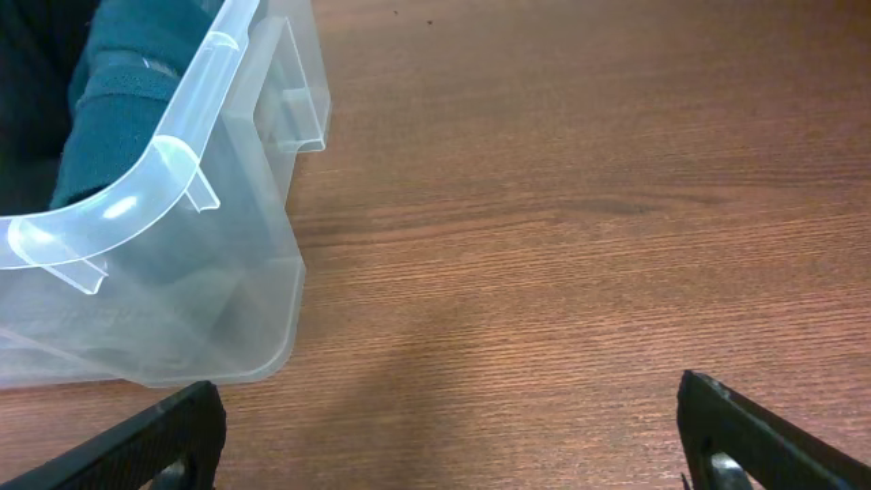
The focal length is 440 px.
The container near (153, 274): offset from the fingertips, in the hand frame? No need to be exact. Shift 9 centimeters left, 0 centimeters up and 6 centimeters forward.
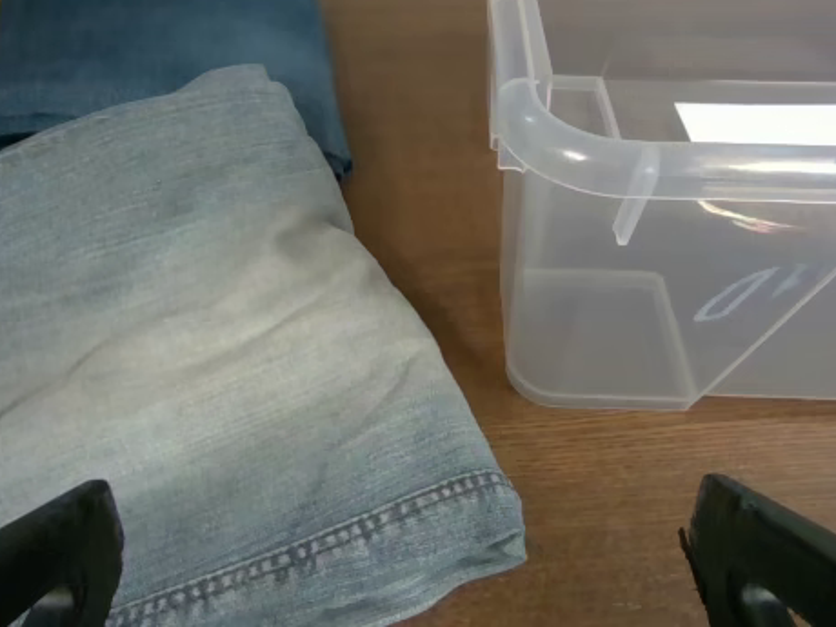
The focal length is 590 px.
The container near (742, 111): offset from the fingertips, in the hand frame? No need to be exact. Shift 21 centimeters right, 2 centimeters up and 31 centimeters forward.
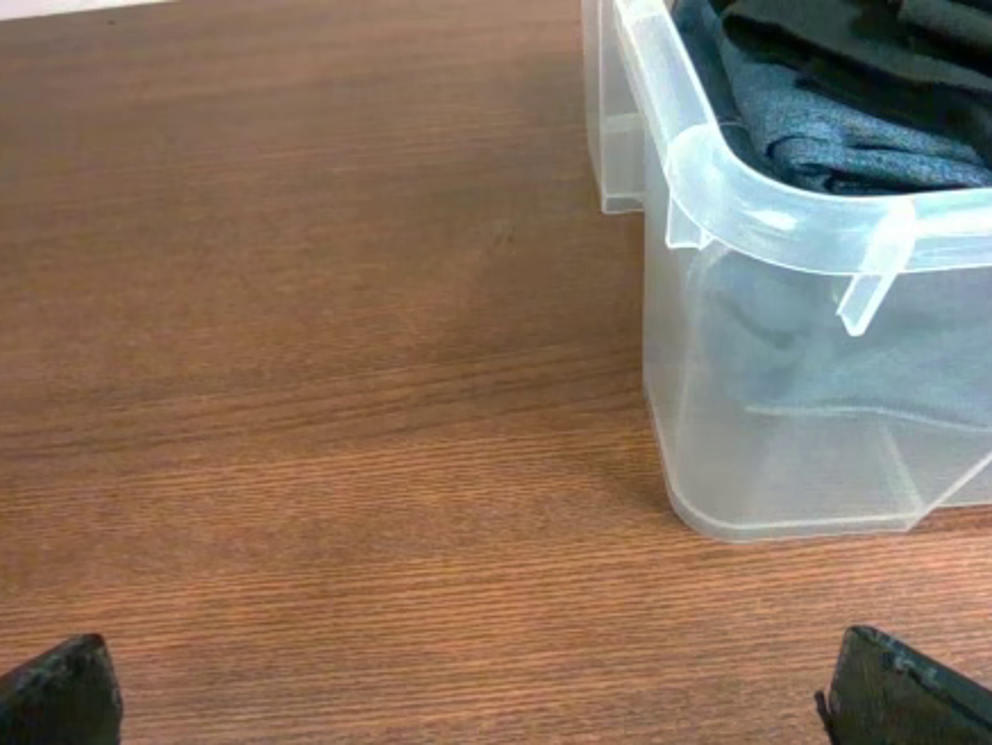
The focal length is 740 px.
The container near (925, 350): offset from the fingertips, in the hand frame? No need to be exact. Shift 10 centimeters right, 1 centimeter up and 8 centimeters forward.
